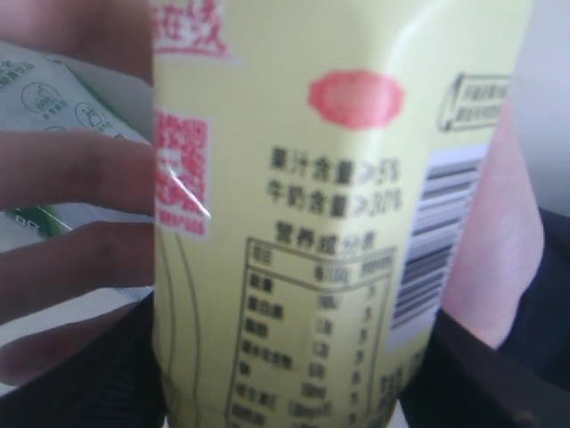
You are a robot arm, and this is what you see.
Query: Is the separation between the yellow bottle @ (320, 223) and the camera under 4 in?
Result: yes
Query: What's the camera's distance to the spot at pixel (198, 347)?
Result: about 79 mm
